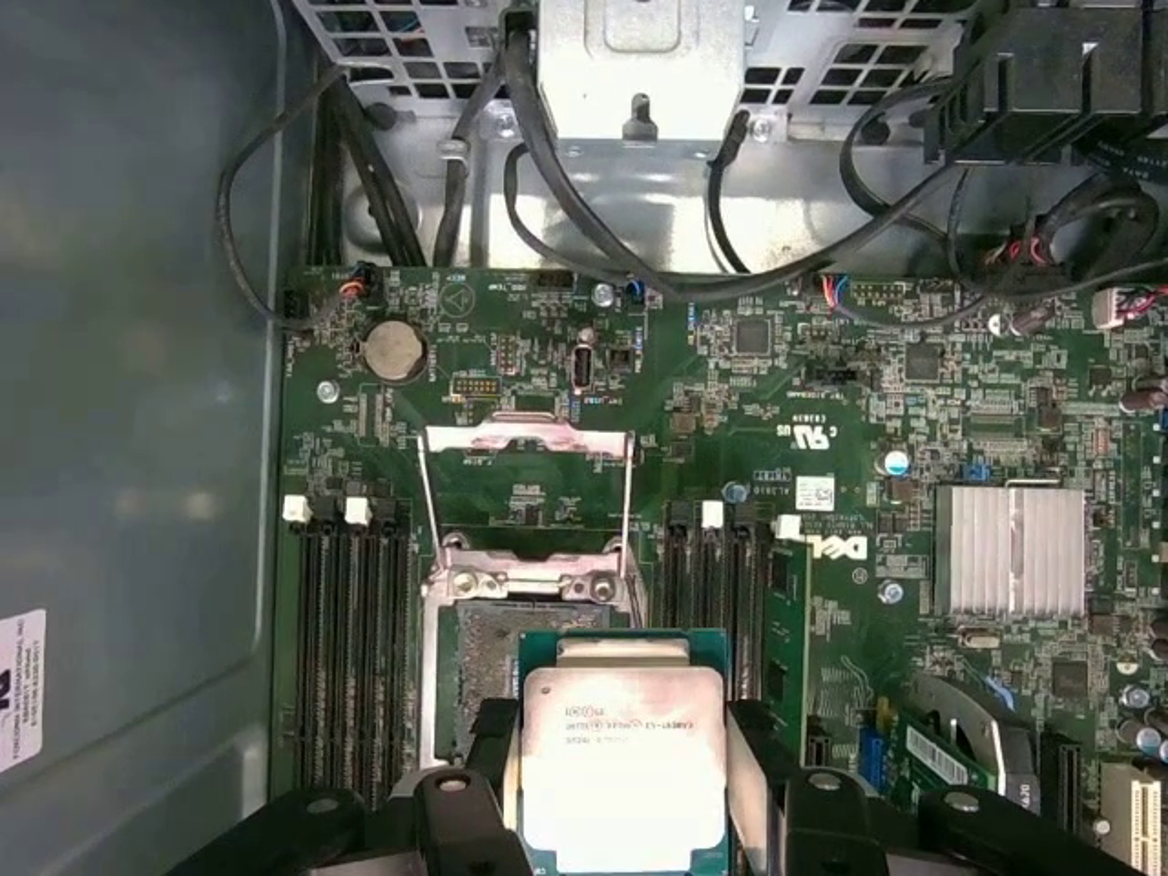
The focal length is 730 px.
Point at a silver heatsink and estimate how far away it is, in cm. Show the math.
Position in the image: (1011, 542)
Edge pixels: (937, 550), (1085, 553)
Size in the image = sqrt((1085 - 937)^2 + (553 - 550)^2) = 148 px
Actual size: about 4.7 cm
Depth = focal length * actual size / size in the image = 730 * 4.7 / 148 = 23.2 cm
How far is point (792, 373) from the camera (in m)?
0.25
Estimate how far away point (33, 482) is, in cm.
14.3
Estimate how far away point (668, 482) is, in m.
0.25
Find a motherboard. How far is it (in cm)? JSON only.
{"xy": [909, 519], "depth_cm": 24.4}
